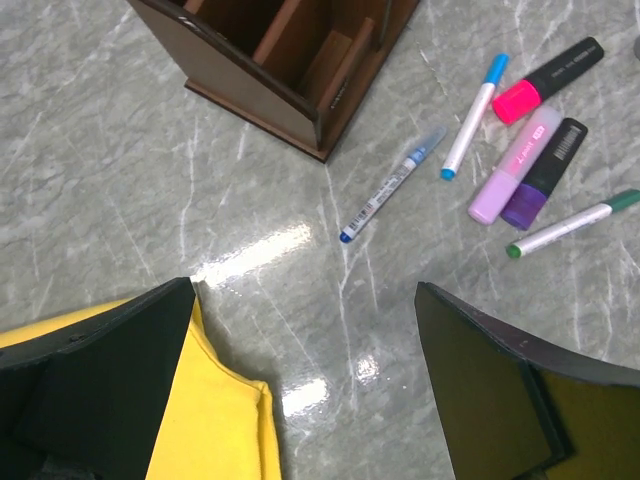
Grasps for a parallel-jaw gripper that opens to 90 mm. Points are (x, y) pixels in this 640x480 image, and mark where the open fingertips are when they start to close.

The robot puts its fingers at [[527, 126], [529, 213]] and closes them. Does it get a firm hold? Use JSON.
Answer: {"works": false, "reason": "too_narrow"}

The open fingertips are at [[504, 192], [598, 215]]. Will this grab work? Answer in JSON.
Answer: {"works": false, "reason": "finger_hits_object"}

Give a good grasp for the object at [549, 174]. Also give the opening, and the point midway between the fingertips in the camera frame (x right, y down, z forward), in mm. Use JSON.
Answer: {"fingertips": [[492, 138], [583, 169]], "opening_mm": 83, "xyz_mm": [193, -78, 342]}

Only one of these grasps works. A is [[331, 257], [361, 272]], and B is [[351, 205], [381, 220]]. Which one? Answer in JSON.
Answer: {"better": "B", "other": "misses"}

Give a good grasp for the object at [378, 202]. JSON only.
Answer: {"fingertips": [[378, 172], [406, 196]]}

